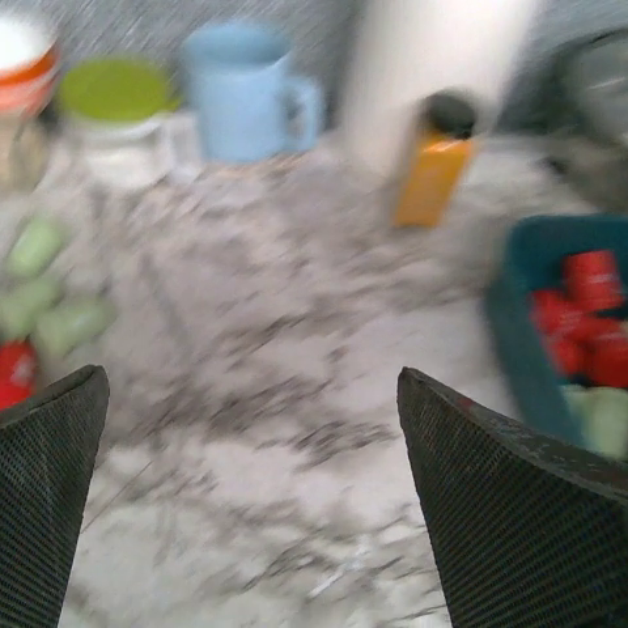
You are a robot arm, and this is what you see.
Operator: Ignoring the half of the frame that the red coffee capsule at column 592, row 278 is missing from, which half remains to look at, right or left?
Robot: right
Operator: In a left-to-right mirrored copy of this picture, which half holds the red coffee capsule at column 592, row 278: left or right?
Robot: left
